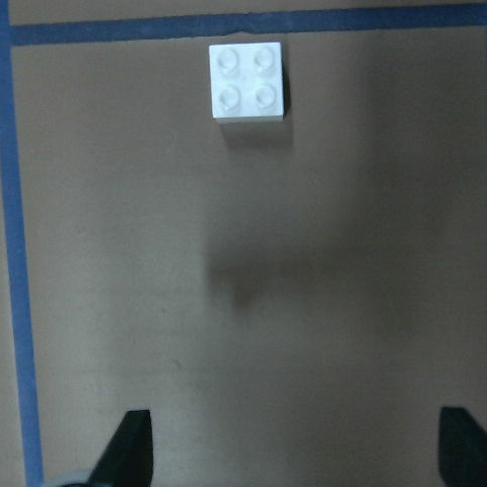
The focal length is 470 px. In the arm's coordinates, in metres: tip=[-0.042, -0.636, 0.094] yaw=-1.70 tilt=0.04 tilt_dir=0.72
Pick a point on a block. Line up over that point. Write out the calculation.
Block: at (246, 75)
Where the gripper would land: (292, 346)
Error right in the image ≈ -0.019 m
Error up in the image ≈ 0.129 m
Image right, in the arm's axes = (cos(yaw), sin(yaw)) = (cos(-1.70), sin(-1.70)) = (-0.129, -0.992)
Image up, in the arm's axes = (-sin(yaw), cos(yaw)) = (0.992, -0.129)
Move = error right × image right + error up × image up = -0.019 × (-0.129, -0.992) + 0.129 × (0.992, -0.129) = (0.130, 0.002) m
Target = tip + move = (-0.042, -0.636) + (0.130, 0.002) = (0.088, -0.634) m
Length of the move = √(0.130² + 0.002²) = 0.130 m
Already lined up (within 0.02 m)? 0.130 ≥ 0.02, so no
